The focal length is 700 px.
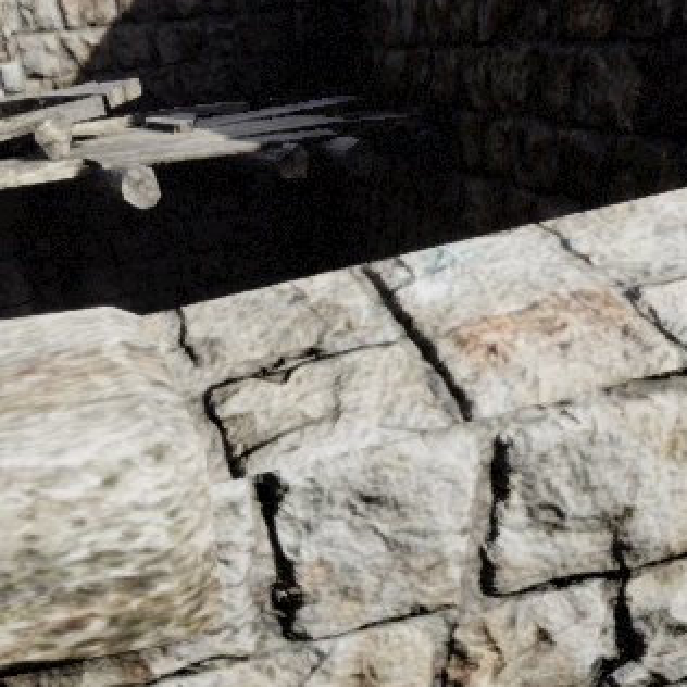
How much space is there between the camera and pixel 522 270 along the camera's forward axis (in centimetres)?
175

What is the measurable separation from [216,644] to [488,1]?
19.6ft

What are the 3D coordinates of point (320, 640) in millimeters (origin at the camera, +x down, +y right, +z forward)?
(648, -50, 1417)

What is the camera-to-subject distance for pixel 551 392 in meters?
1.39

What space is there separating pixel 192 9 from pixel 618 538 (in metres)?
9.51

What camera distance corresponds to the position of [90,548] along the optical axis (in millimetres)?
1088

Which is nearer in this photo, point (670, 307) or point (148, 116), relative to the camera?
point (670, 307)

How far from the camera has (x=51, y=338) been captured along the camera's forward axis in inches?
60.0

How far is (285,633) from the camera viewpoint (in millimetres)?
1382

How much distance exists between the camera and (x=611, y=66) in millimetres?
4918

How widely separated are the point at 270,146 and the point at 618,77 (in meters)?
2.51

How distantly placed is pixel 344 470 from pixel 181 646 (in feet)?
1.65

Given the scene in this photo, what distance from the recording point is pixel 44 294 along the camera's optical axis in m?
9.68

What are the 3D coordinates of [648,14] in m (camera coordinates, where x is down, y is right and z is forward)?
(-1.79, 1.70, 4.62)

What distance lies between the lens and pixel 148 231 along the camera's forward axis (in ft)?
33.4

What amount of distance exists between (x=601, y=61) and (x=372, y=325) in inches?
161

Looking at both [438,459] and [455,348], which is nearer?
[438,459]

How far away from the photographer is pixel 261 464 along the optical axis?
1248 millimetres

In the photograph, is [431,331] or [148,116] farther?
[148,116]

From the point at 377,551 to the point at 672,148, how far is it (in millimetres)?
3854

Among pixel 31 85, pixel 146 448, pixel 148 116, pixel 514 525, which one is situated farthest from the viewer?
pixel 31 85

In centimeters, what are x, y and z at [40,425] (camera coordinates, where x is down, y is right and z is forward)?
(14, -52, 114)

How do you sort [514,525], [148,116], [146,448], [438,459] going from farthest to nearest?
[148,116]
[514,525]
[438,459]
[146,448]
